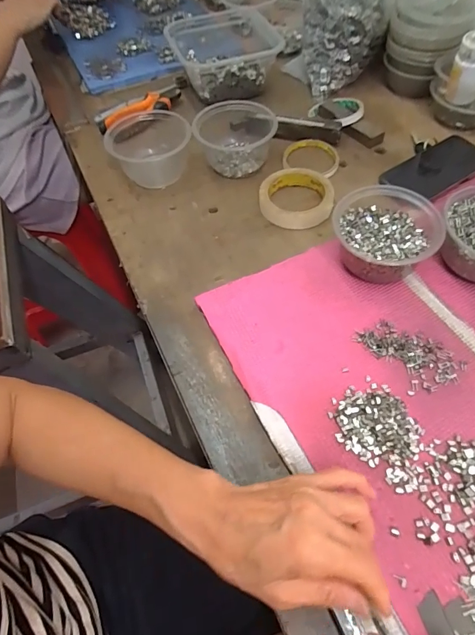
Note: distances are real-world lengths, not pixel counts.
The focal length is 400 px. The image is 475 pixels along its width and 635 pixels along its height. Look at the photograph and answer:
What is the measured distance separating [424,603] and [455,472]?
0.103m

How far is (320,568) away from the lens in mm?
245

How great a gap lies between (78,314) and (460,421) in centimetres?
80.9

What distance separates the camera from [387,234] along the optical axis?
457 mm

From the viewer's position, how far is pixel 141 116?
1.987ft

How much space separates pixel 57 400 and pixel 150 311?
0.152 m

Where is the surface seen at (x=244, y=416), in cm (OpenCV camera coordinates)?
(0.7, 9.6, 39.1)

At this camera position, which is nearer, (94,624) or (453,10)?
(94,624)

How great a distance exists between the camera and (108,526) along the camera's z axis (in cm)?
51.3

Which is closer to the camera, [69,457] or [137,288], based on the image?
[69,457]

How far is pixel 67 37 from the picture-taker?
81.4 centimetres

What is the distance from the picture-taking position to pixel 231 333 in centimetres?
43.1

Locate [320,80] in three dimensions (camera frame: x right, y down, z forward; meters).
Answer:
(0.141, -0.399, 0.675)

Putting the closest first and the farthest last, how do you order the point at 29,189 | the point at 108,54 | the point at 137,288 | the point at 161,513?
the point at 161,513, the point at 137,288, the point at 108,54, the point at 29,189

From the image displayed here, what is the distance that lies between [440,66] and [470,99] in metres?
0.072

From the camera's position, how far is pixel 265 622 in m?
0.536

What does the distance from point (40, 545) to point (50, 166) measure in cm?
74.5

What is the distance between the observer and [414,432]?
0.357 m

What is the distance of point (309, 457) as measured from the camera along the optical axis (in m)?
0.358

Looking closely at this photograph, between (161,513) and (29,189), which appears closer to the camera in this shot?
(161,513)

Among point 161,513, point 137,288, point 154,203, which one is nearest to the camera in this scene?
point 161,513

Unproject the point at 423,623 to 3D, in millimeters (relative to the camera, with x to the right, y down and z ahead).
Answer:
(136, 222, 286)

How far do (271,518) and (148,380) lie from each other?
0.812 meters
